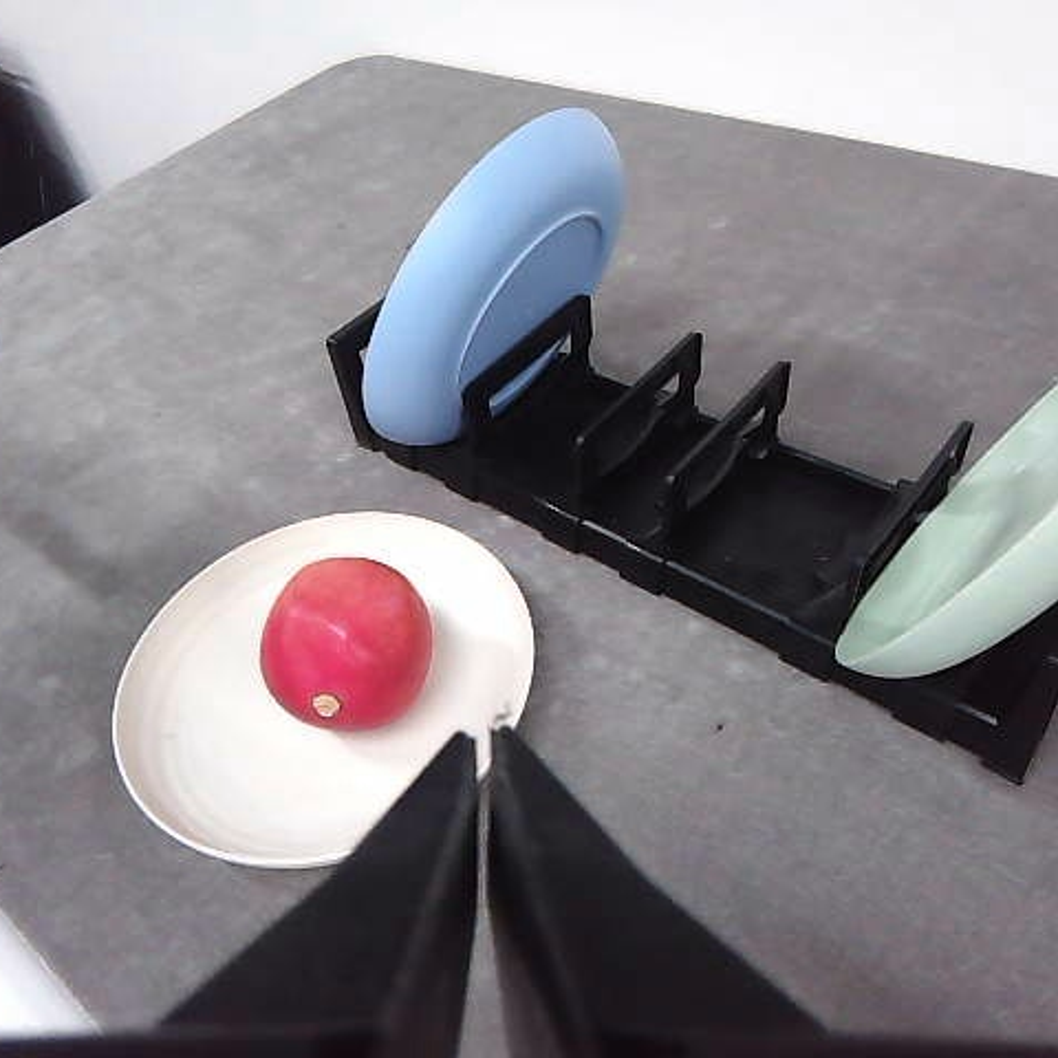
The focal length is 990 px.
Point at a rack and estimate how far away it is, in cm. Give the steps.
Position in the image: (761, 534)
Edges: (663, 593), (782, 362)
Size in pixels = sqrt((782 - 663)^2 + (593 - 362)^2) = 260 px
Actual size: about 13.1 cm
Depth = focal length * actual size / size in pixels = 990 * 13.1 / 260 = 49.9 cm
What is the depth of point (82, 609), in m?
0.561
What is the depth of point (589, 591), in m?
0.515
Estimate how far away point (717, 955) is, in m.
0.076
